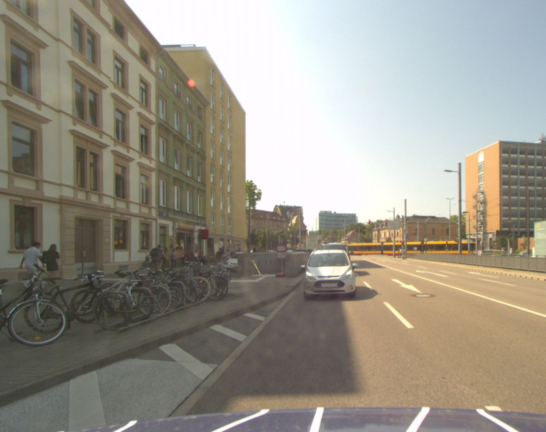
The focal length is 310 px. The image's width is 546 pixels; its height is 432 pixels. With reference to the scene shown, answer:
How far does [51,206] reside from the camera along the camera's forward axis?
16.8 meters

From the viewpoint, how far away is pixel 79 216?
18080 millimetres

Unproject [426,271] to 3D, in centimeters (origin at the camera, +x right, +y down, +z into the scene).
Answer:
(1083, 383, 2021)

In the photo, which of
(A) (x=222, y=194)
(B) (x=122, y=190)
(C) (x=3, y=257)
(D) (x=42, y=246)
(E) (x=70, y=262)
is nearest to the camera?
(C) (x=3, y=257)

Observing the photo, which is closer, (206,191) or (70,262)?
(70,262)

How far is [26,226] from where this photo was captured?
58.6 ft

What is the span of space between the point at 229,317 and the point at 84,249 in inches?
572

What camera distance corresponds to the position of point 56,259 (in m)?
12.9

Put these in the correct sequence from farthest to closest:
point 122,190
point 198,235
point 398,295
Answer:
point 198,235 > point 122,190 > point 398,295

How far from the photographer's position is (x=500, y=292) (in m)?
10.1

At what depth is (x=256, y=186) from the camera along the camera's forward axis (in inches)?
2670

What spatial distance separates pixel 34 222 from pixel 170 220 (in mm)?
11737

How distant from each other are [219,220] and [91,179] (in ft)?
60.6

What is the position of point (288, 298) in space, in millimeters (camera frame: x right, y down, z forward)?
(617, 2970, 11018)

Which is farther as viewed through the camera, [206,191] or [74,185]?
[206,191]

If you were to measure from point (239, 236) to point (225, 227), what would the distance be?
560cm

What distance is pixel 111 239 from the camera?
67.5ft

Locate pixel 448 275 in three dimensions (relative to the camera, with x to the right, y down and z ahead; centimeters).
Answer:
(1046, 348, 1683)

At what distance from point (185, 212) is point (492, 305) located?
26.5 metres

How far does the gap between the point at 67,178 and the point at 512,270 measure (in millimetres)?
25858

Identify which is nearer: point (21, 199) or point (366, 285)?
point (366, 285)

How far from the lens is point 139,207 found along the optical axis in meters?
23.4

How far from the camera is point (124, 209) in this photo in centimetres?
2195
